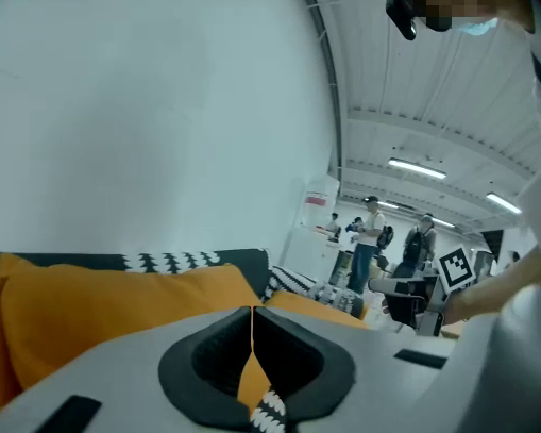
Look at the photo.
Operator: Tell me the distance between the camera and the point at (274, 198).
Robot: Around 37.9 inches.
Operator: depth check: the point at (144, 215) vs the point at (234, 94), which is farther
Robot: The point at (234, 94).
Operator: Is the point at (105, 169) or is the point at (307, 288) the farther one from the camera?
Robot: The point at (307, 288).
